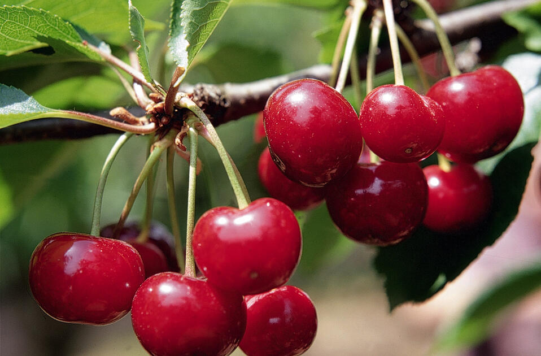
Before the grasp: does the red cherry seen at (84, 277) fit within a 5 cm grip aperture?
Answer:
yes
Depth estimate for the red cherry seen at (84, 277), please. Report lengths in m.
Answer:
0.146 m
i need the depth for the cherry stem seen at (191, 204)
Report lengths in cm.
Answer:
14.9 cm
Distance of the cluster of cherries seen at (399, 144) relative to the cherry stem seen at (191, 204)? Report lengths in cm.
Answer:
4.2 cm
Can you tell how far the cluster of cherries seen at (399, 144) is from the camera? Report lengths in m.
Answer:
0.152 m
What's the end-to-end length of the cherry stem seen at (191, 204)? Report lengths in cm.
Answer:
2.9 cm
